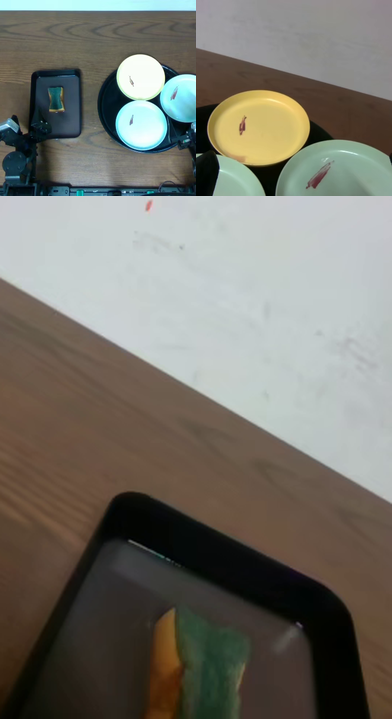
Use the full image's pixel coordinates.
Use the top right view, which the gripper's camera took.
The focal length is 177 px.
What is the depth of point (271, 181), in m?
0.27
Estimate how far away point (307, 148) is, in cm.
30.6
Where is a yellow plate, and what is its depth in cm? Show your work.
Pixel: (258, 126)
Edge pixels: (207, 128), (309, 128)
Span in the image = 309 - 207 = 102 px
True span: about 18.3 cm
Distance from the camera = focal length * true span / span in the image = 177 * 18.3 / 102 = 31.8 cm
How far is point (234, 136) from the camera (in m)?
0.31
